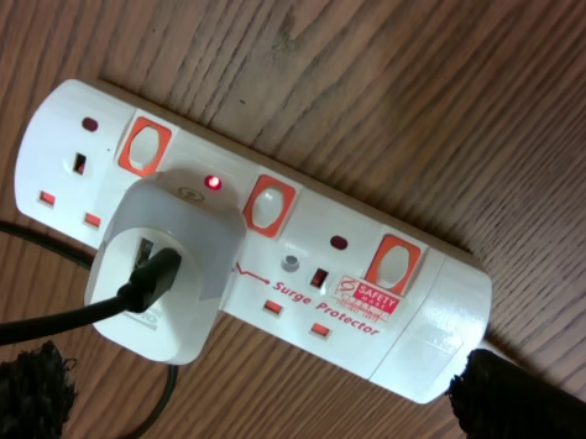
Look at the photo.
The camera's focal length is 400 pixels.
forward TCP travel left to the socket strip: 6.1 centimeters
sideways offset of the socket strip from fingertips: right by 3.1 centimeters
